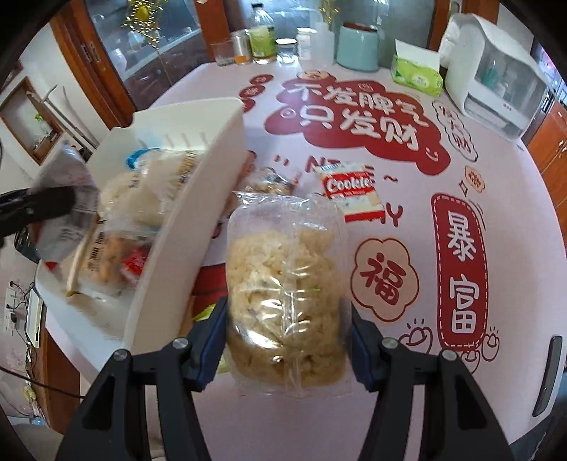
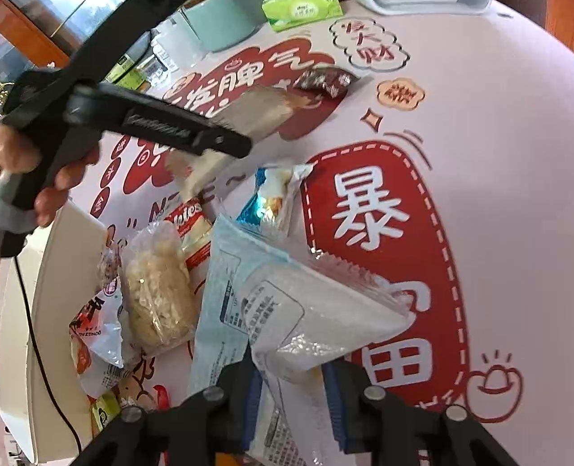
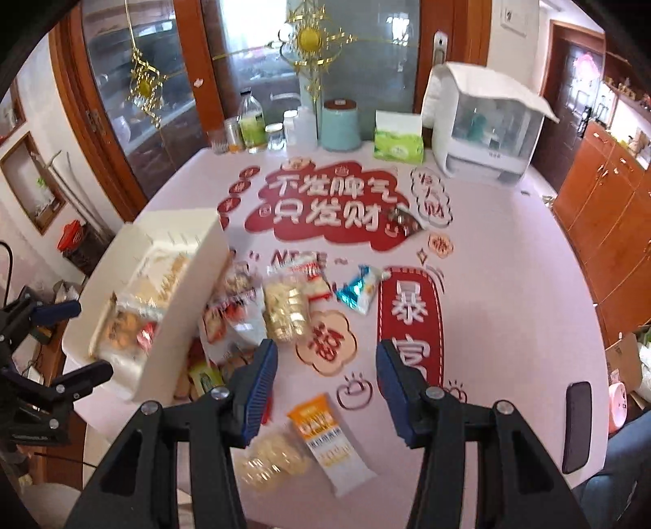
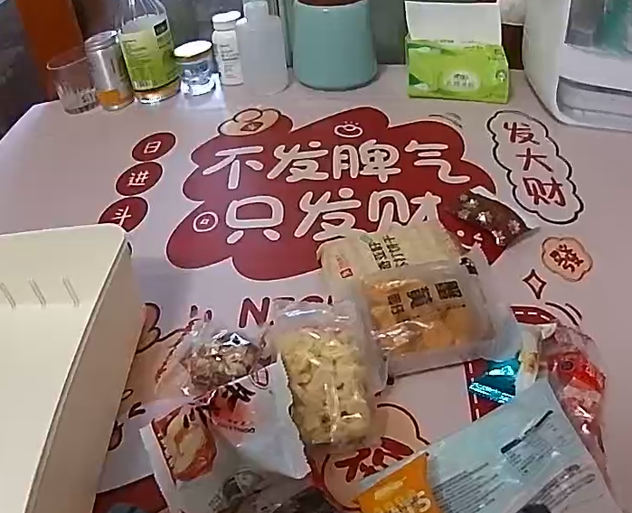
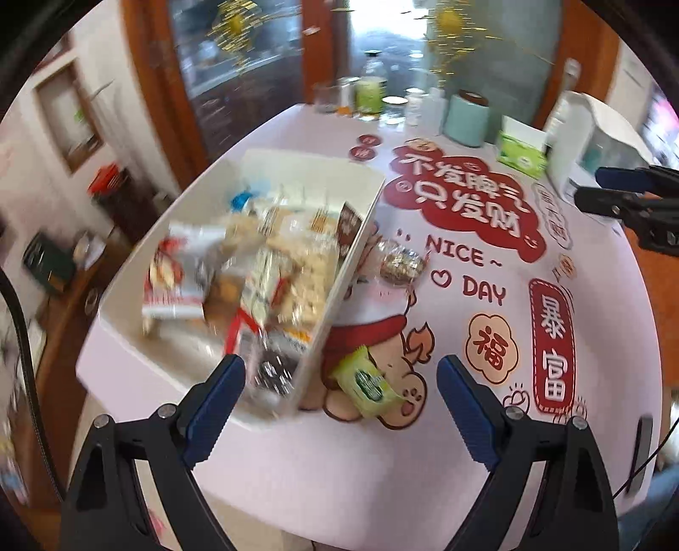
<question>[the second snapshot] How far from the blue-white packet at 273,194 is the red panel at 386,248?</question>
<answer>The distance is about 8.5cm.</answer>
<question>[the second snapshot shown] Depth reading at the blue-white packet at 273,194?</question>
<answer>Approximately 19.2cm.</answer>
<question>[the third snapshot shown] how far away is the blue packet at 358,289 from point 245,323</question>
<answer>It's about 15.8cm.</answer>
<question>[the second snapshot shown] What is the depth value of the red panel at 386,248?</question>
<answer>I'd say 17.3cm.</answer>
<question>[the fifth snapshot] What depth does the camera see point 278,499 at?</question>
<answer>It's about 18.9cm away.</answer>
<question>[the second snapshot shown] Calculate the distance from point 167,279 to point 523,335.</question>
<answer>Just about 24.9cm.</answer>
